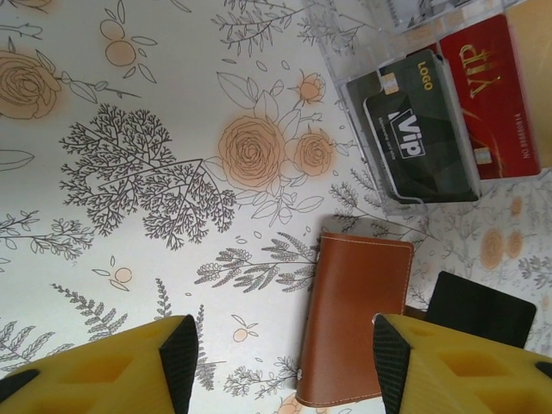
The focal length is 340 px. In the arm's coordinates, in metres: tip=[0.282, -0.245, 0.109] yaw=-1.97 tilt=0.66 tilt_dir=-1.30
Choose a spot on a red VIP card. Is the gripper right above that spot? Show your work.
Red VIP card: at (478, 52)
Spot straight below the gripper: (190, 265)
Gap right in the image ≈ 0.139 m
Gap up in the image ≈ 0.111 m
Image right, in the arm's axes = (cos(yaw), sin(yaw)) = (cos(-1.97), sin(-1.97)) = (-0.389, -0.921)
Image up, in the arm's axes = (-sin(yaw), cos(yaw)) = (0.921, -0.389)
Move = gap right × image right + gap up × image up = 0.139 × (-0.389, -0.921) + 0.111 × (0.921, -0.389) = (0.048, -0.171) m
Target = tip + move = (0.282, -0.245) + (0.048, -0.171) = (0.330, -0.416) m
Distance to move = √(0.048² + (-0.171)²) = 0.178 m
Lined up (within 0.02 m)? 0.178 ≥ 0.02, so no
